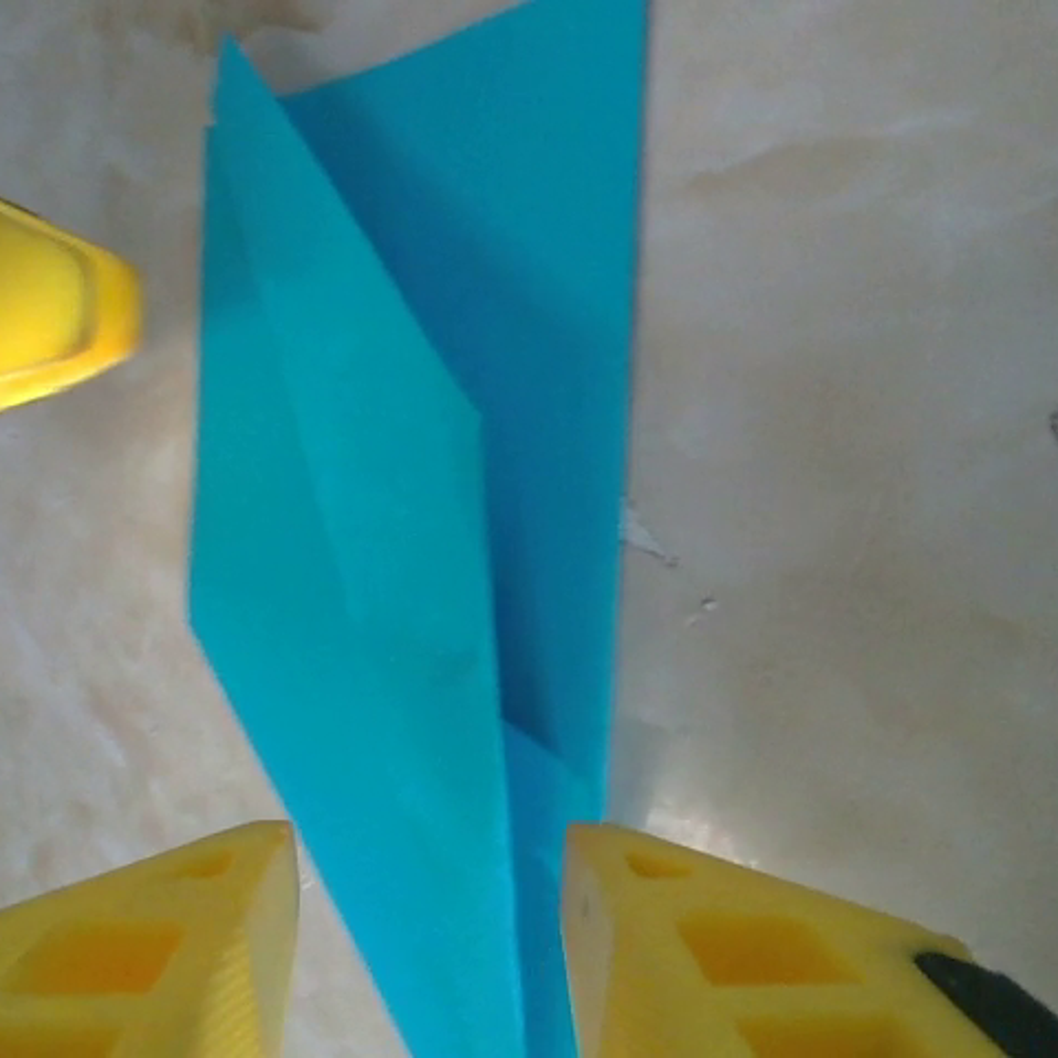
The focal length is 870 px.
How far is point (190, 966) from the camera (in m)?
0.063
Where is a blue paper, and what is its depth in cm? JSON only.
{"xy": [422, 219], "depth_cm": 13.7}
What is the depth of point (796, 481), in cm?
10.3
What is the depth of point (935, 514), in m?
0.093
